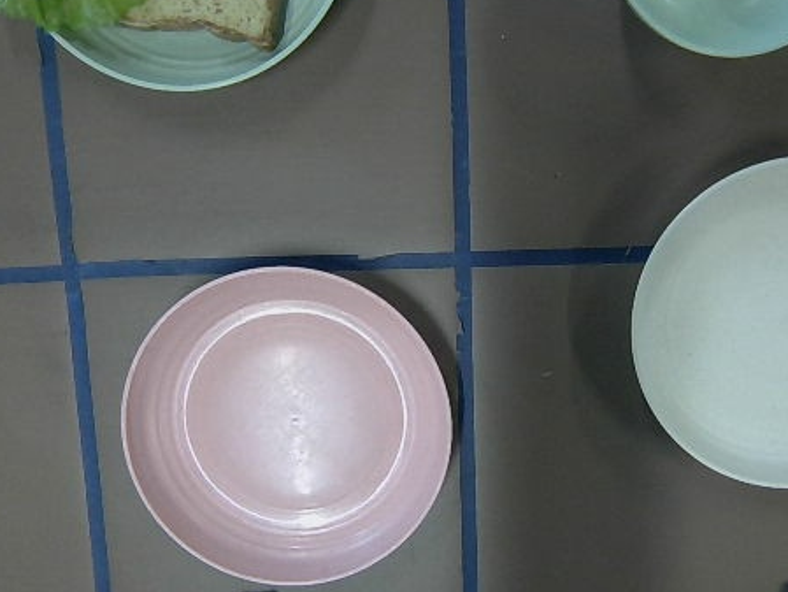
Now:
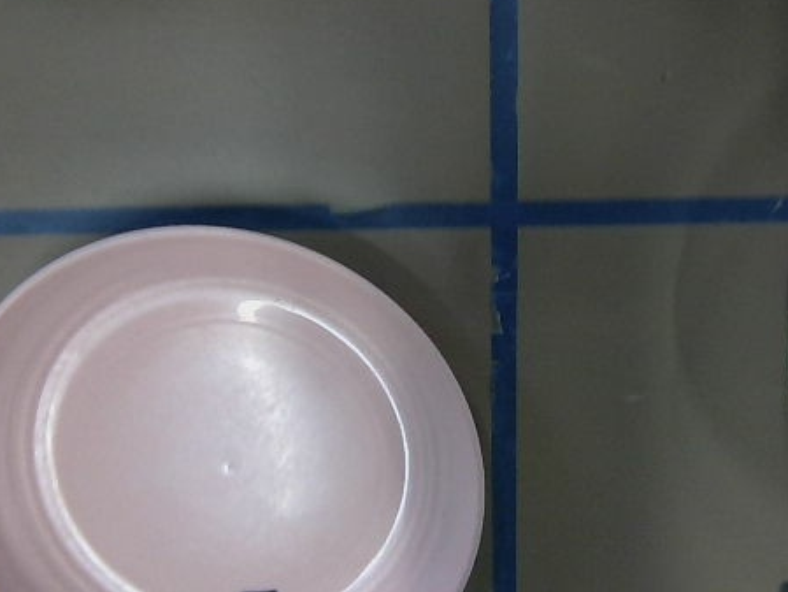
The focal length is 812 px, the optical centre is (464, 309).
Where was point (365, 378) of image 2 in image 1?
[380, 360]
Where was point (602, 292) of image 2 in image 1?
[524, 306]
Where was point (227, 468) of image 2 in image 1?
[293, 420]
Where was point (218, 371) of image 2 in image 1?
[289, 357]
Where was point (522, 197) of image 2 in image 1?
[473, 248]
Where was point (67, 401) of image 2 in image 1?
[195, 377]
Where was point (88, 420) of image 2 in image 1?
[208, 389]
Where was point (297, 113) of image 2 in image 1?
[340, 201]
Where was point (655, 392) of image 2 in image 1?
[559, 368]
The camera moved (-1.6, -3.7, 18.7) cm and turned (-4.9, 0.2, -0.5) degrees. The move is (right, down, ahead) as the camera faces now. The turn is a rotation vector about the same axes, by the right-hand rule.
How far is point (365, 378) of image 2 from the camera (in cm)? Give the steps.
In image 1: (380, 360)
Lens distortion: small
Without the rotation = (380, 360) rotated by (4.9, -0.2, 0.5) degrees = (377, 290)
Parallax in y = 290 − 378 = -88 px
Pixels from centre = 290 − 309 = -19 px
Depth = (focal length × move down − pixels from centre × move ahead) / parallax = (812 × (-3.7) − (-19) × 18.7) / (-88) = (-3004.4 − (-355.3)) / (-88) = -2649.1 / (-88) = 30.1 cm
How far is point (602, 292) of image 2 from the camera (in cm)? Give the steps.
In image 1: (524, 306)
Lens distortion: small
Without the rotation = (524, 306) rotated by (4.9, -0.2, 0.5) degrees = (522, 237)
Parallax in x = 522 − 602 = -80 px
Pixels from centre = 522 − 464 = 58 px
Depth = (focal length × move right − pixels from centre × move ahead) / parallax = (812 × (-1.6) − 58 × 18.7) / (-80) = (-1299.2 − 1084.6) / (-80) = -2383.8 / (-80) = 29.8 cm
